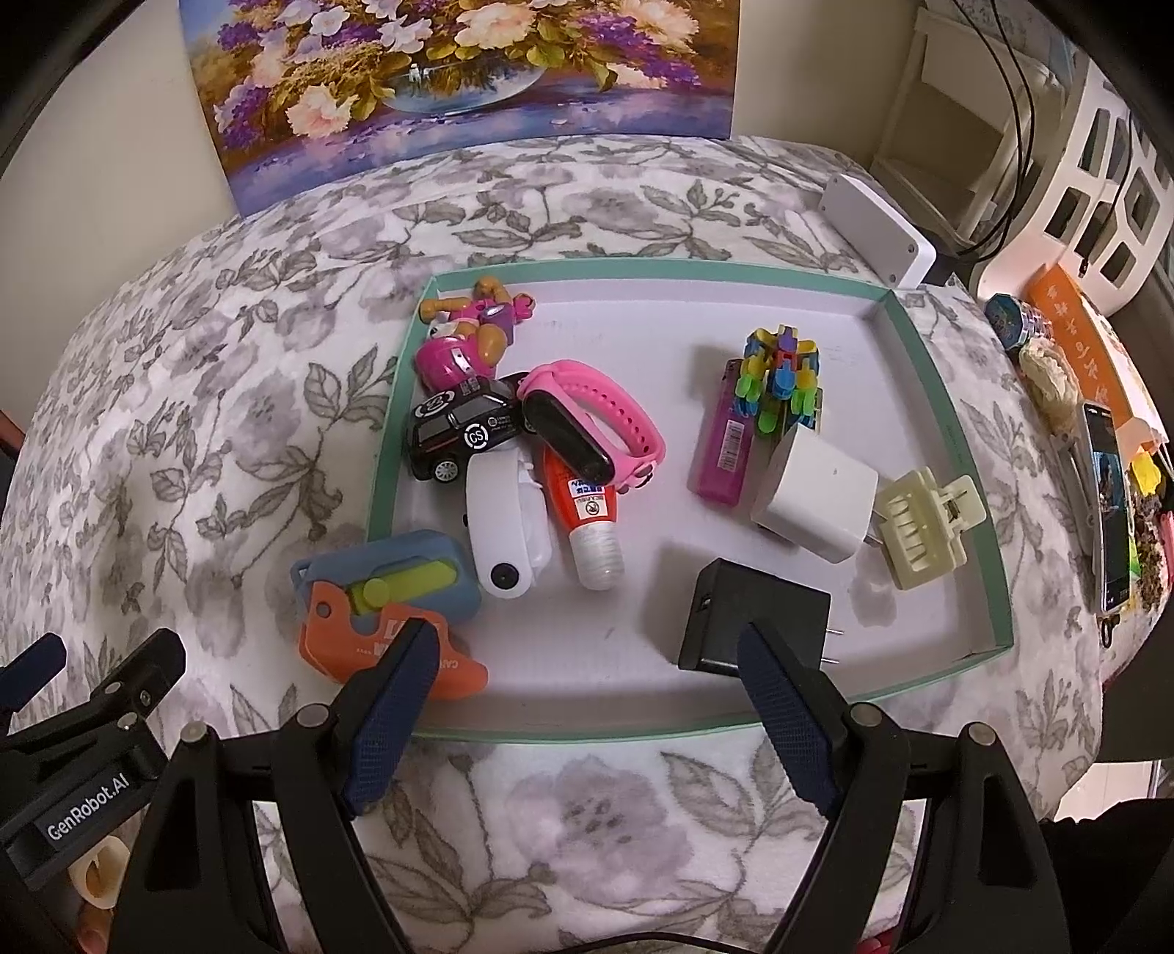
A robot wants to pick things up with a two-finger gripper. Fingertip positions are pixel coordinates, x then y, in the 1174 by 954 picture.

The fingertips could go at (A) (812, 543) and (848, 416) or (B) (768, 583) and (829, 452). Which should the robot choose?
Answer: B

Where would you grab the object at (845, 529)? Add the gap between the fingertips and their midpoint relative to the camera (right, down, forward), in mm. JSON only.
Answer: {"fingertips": [[718, 459], [881, 516]], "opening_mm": 85, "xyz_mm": [98, -7, 184]}

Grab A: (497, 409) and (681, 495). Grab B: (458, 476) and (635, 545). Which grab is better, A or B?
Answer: B

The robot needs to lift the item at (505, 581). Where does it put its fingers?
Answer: [[453, 488], [646, 525]]

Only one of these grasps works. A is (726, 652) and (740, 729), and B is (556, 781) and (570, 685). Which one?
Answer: B

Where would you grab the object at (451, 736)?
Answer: [[586, 703], [588, 763]]

